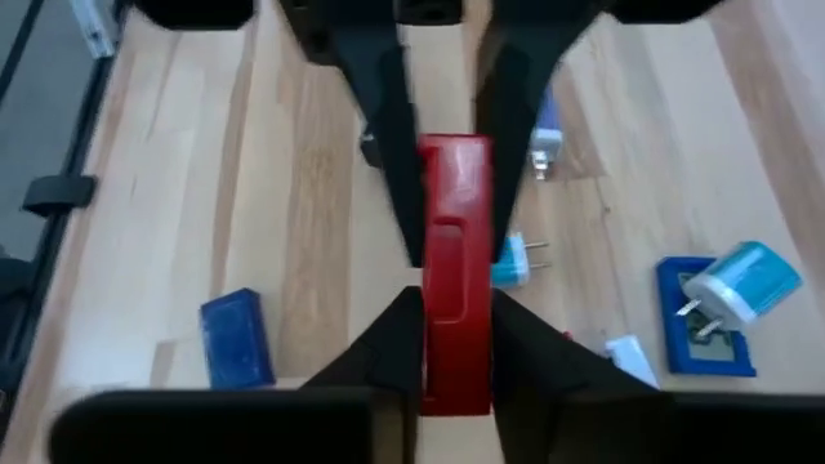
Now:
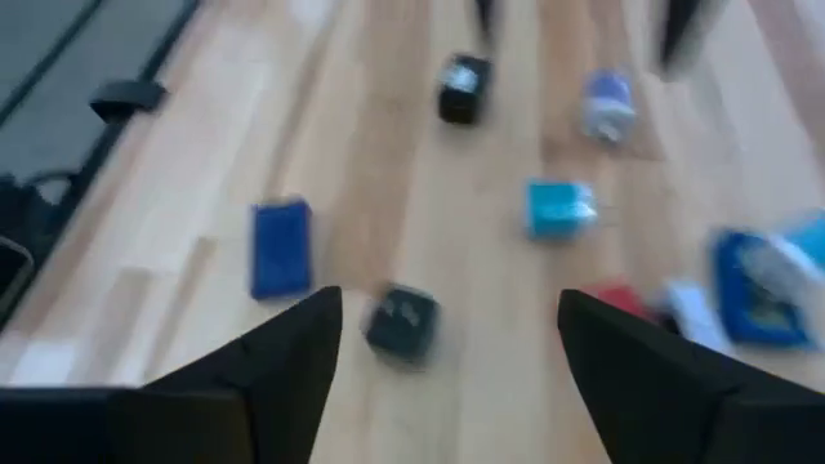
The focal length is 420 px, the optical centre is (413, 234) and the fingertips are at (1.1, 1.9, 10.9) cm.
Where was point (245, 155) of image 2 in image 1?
[185, 242]
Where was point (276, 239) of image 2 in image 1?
[229, 332]
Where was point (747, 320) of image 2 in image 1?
[687, 350]
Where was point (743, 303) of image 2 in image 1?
[684, 333]
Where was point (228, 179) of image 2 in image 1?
[174, 273]
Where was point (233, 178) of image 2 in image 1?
[178, 274]
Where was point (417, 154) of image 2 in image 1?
[352, 211]
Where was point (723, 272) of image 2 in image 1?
[664, 298]
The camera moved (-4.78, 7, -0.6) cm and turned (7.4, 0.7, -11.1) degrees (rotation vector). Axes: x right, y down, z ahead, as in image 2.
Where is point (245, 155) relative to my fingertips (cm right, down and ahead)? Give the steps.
Match in image 1: (185, 242)
Lens distortion: small
Corrected for the turn = (185, 242) rotated by (-7.4, -0.7, 11.1) degrees = (175, 251)
Parallax in y = 251 - 155 = 96 px
Pixels from centre = 251 - 234 = 17 px
Depth = (focal length × move down - pixels from centre × move ahead) / parallax = (420 × 7 - 17 × (-0.6)) / 96 = (2940 - (-10.2)) / 96 = 2950.2 / 96 = 30.7 cm
Right of the camera = (x - centre x) × depth / focal length = (245 - 413) × 30.7 / 420 = -12.3 cm
Down from the camera = (y - centre y) × depth / focal length = (155 - 234) × 30.7 / 420 = -5.8 cm
From the fingertips = (right, down, depth) - fingertips = (-12.3, -5.8, 30.7) - (1.1, 1.9, 10.9) = (-13.4, -7.7, 19.8) cm
Between the fingers? no
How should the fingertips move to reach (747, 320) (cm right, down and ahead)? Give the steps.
Match in image 1: (687, 350)
Lens distortion: small
Corrected for the turn = (687, 350) rotated by (-7.4, -0.7, 11.1) degrees = (660, 463)
Parallax in y = 463 - 320 = 143 px
Pixels from centre = 463 - 234 = 229 px
Depth = (focal length × move down - pixels from centre × move ahead) / parallax = (420 × 7 - 229 × (-0.6)) / 143 = (2940 - (-137.4)) / 143 = 3077.4 / 143 = 21.5 cm
Right of the camera ≈ 17.3 cm
Down from the camera ≈ 4.4 cm
From the fingertips = (right, down, depth) - fingertips = (17.3, 4.4, 21.5) - (1.1, 1.9, 10.9) = (16.2, 2.5, 10.6) cm
Between the fingers? no
